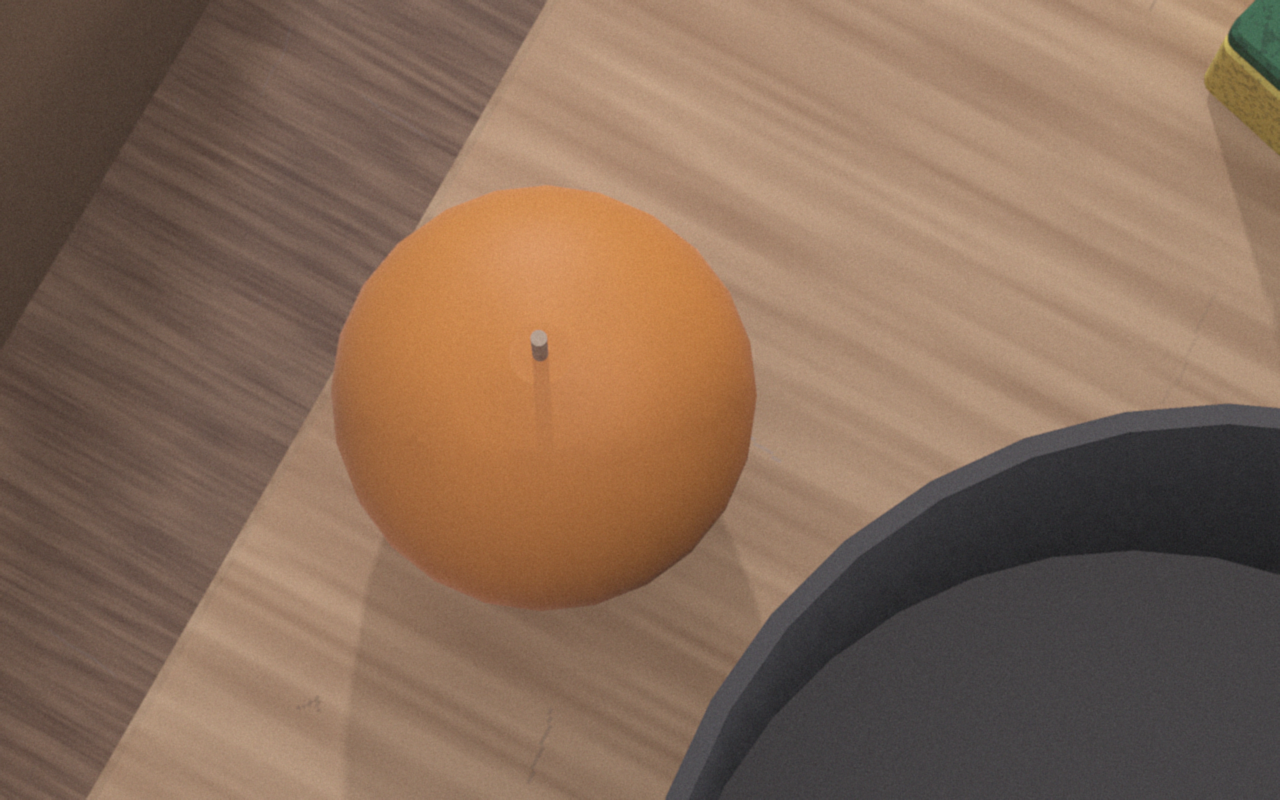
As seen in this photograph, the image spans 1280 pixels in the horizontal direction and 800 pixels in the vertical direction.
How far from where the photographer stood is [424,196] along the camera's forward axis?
4.825 ft

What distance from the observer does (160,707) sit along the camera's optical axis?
1.859 feet

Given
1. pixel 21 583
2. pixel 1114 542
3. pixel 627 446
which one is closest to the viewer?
pixel 627 446

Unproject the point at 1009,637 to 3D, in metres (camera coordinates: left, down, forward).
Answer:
(-0.062, 0.040, 0.566)

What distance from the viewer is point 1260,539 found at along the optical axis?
1.802 feet

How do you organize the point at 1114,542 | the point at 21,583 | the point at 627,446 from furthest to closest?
1. the point at 21,583
2. the point at 1114,542
3. the point at 627,446

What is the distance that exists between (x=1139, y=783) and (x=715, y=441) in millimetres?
97

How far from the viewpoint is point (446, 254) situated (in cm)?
52.6

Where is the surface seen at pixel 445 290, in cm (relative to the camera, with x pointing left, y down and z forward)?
(3.0, -1.7, 52.2)

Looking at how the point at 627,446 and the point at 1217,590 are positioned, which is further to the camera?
the point at 1217,590

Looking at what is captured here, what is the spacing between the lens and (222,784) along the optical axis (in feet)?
1.850

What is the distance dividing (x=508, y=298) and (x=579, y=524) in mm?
36

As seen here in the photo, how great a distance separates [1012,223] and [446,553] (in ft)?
0.405

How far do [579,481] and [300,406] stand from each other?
37.17 inches

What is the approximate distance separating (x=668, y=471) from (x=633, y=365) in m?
0.018

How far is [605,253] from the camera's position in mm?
524

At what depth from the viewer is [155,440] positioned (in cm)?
144.7

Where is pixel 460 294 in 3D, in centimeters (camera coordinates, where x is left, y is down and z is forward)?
(2.8, -1.6, 52.0)

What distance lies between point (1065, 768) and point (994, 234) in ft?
0.306

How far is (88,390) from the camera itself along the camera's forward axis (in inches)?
57.14

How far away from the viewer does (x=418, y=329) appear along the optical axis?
20.50 inches

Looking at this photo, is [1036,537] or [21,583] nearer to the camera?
[1036,537]
